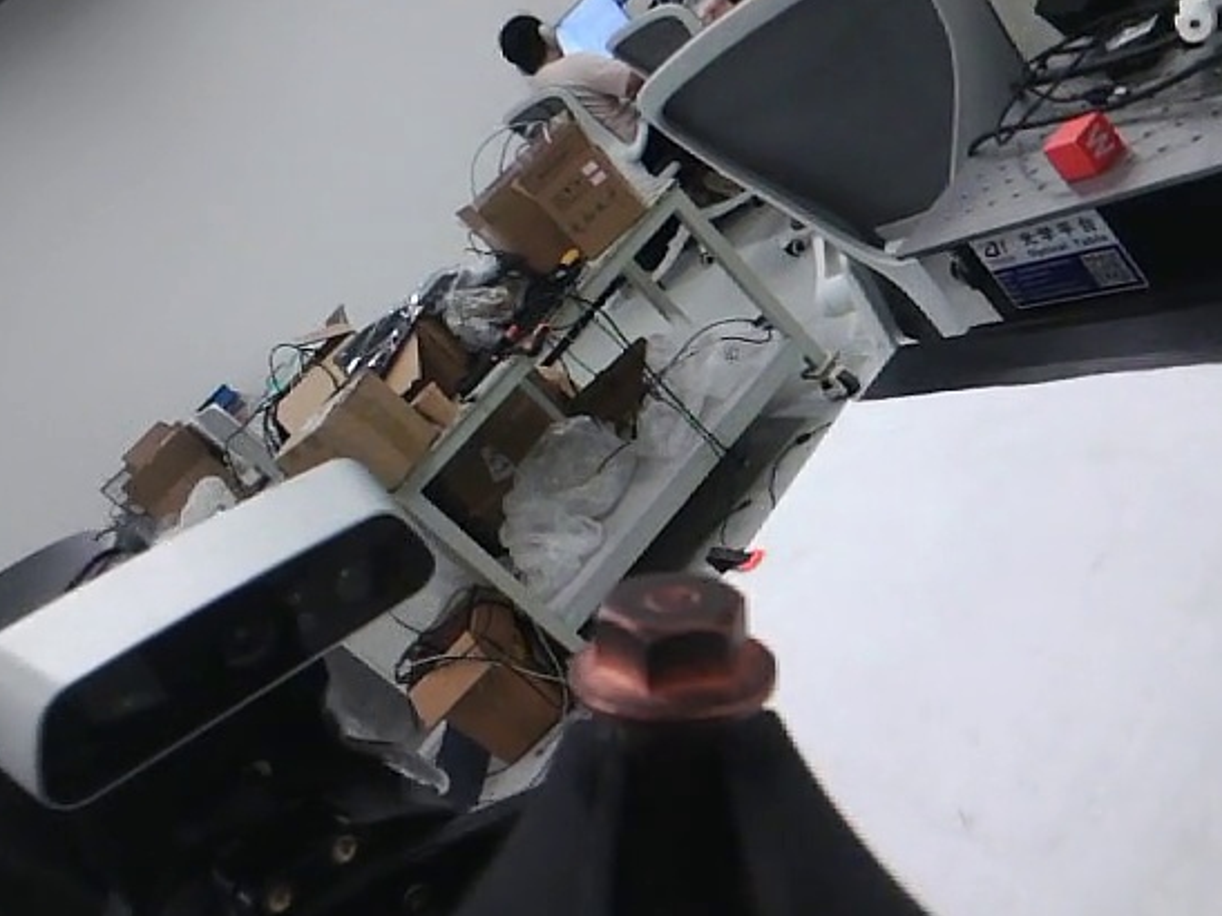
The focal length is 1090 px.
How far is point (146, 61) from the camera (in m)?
3.17
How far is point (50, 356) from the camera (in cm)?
316.3
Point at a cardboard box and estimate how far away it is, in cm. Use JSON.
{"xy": [365, 425], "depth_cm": 202.2}
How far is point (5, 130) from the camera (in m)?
3.07
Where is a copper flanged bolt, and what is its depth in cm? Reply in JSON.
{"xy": [671, 655], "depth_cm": 9.6}
